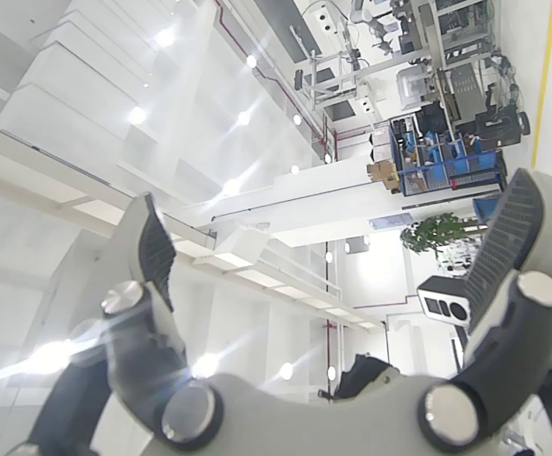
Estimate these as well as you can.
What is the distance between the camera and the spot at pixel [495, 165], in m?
4.576 m.
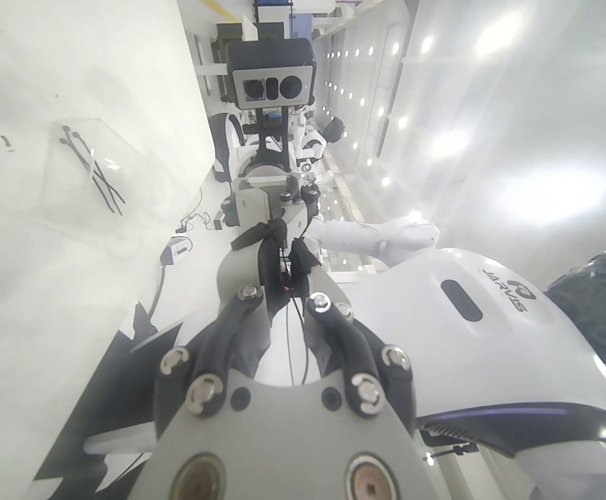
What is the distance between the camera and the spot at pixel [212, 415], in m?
0.053 m.
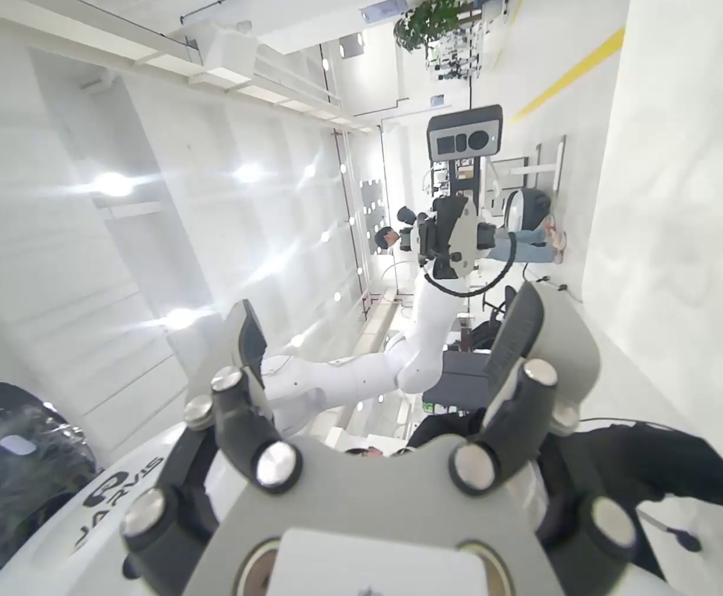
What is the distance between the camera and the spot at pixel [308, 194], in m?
5.648 m.
